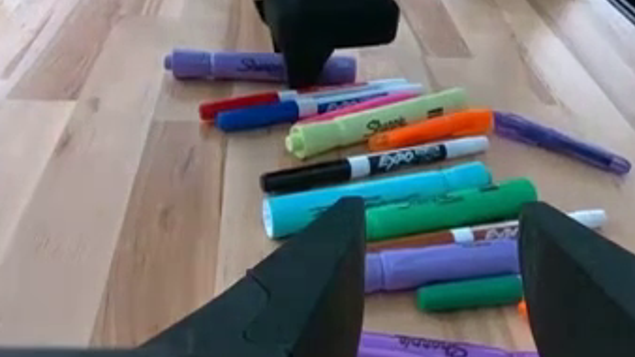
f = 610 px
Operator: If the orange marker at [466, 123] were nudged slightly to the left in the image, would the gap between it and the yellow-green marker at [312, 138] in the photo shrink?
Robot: yes
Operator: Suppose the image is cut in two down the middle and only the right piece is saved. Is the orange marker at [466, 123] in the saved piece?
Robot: yes
